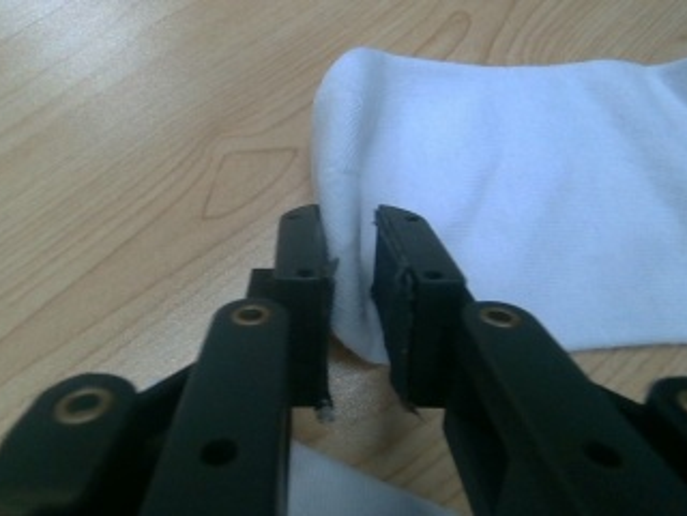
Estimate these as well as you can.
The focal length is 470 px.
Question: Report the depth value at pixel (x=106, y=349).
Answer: 10.4 centimeters.

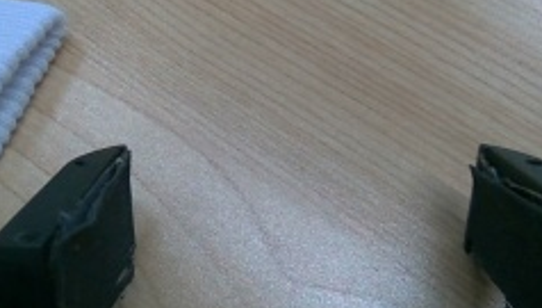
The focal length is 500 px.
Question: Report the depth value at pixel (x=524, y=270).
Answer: 7.6 centimeters.

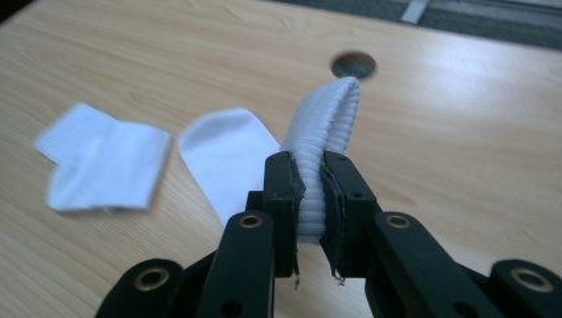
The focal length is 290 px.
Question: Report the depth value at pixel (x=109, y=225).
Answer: 25.8 centimeters.

